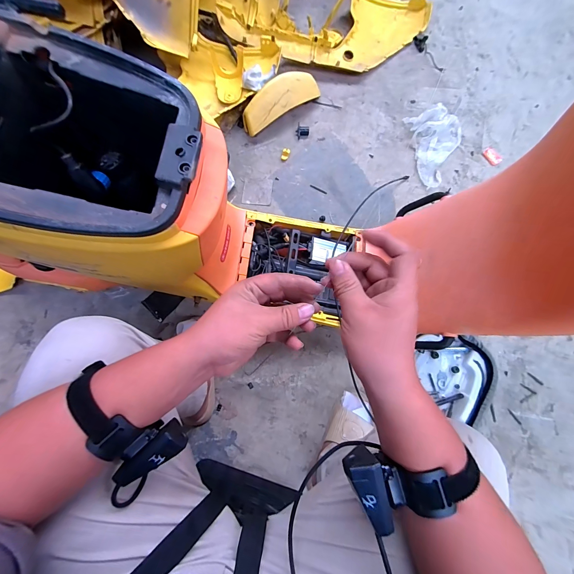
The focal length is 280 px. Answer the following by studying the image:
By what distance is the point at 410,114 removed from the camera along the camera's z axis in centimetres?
100.8

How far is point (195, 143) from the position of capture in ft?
1.125

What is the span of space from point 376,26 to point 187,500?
1569 millimetres

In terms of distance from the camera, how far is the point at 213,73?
3.057 ft

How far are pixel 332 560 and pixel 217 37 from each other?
1486 mm

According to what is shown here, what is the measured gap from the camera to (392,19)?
1.097m

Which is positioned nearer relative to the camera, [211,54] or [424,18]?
[211,54]

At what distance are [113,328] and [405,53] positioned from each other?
53.89 inches

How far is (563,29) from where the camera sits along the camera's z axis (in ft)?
3.574

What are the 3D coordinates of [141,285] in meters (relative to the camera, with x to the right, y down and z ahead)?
(-0.251, -0.003, 0.479)

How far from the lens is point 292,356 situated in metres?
0.810

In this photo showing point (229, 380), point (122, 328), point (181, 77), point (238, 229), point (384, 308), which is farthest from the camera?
point (181, 77)

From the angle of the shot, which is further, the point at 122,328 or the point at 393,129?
the point at 393,129

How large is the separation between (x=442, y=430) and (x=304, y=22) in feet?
4.831

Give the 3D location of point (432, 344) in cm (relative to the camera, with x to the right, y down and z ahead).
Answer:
(30.4, 12.0, 57.8)

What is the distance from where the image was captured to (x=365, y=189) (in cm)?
93.7

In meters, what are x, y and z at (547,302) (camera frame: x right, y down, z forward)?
(0.347, 0.021, 0.369)

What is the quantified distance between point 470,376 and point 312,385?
17.89 inches

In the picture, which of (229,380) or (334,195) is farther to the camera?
(334,195)

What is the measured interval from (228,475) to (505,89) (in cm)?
158.6

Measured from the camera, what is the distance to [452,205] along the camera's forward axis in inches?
21.75

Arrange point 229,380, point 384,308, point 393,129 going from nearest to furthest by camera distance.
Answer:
point 384,308 → point 229,380 → point 393,129

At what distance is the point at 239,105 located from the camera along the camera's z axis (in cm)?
96.1
